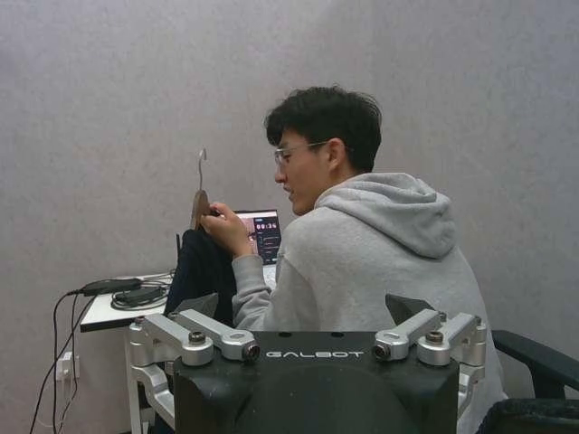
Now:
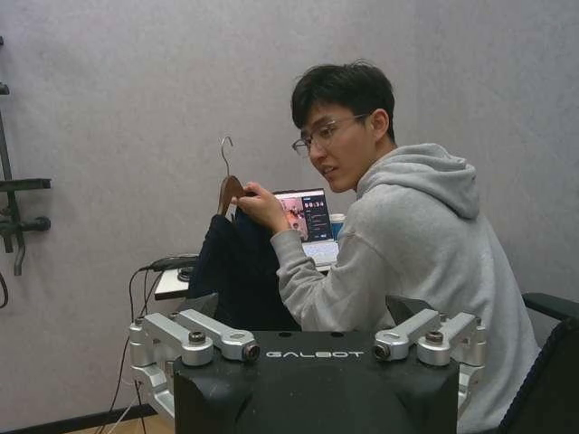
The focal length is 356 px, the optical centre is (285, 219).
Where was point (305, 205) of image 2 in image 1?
[257, 227]
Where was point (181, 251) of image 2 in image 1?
[119, 273]
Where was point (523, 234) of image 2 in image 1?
[471, 264]
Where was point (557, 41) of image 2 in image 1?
[503, 80]
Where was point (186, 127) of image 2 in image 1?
[132, 138]
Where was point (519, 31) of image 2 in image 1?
[469, 67]
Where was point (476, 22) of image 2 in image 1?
[429, 55]
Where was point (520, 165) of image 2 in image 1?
[469, 196]
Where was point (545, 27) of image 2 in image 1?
[491, 66]
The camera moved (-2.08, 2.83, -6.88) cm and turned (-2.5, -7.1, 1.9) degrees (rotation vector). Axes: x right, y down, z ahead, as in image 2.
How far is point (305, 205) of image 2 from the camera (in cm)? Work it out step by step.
In image 1: (257, 227)
Lens distortion: small
Corrected for the turn = (257, 227) rotated by (2.5, 7.1, -1.9) degrees = (301, 212)
Parallax in y = 212 − 205 = 7 px, too small to triangulate
Estimated depth ≈ 153.4 cm
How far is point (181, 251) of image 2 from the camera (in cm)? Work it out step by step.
In image 1: (119, 273)
Lens distortion: small
Corrected for the turn = (119, 273) rotated by (2.5, 7.1, -1.9) degrees = (172, 259)
Parallax in x = 172 − 181 = -9 px, too small to triangulate
Estimated depth ≈ 163.0 cm
